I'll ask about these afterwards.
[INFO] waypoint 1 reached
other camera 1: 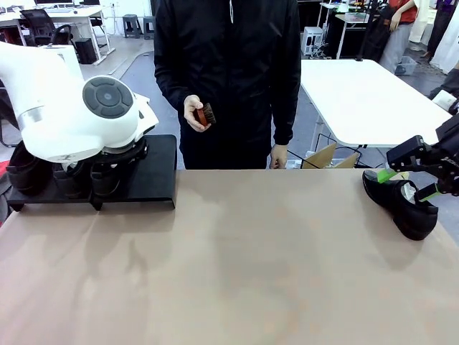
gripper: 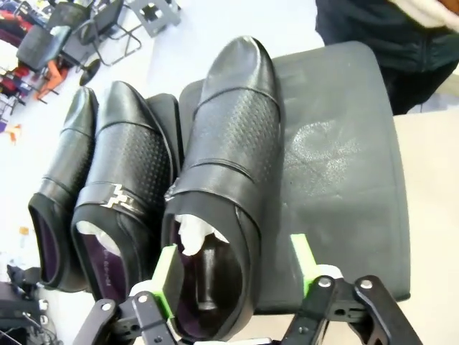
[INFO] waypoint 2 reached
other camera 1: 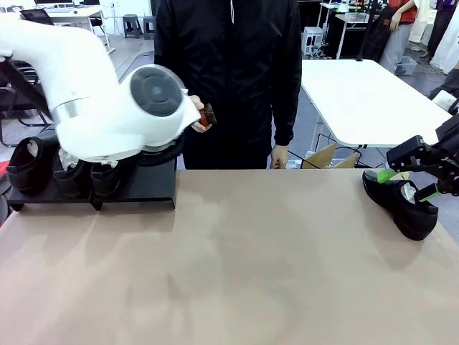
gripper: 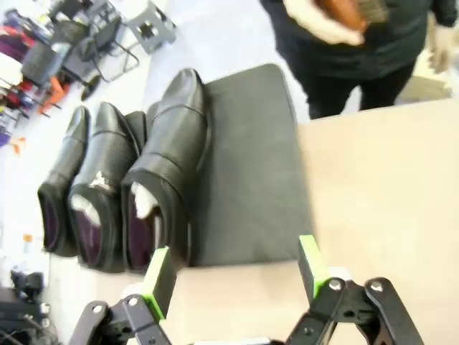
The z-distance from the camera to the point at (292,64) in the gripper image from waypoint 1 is 23.7 centimeters.
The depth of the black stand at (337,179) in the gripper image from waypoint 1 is 22.2 centimeters.
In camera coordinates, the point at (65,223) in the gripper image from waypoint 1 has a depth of 25.4 centimeters.
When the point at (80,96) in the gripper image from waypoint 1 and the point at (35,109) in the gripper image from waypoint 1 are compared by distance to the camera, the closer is the point at (80,96) in the gripper image from waypoint 1.
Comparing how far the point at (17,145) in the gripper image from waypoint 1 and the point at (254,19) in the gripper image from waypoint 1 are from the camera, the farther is the point at (17,145) in the gripper image from waypoint 1.
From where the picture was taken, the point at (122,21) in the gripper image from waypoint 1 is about 234.7 centimeters away.
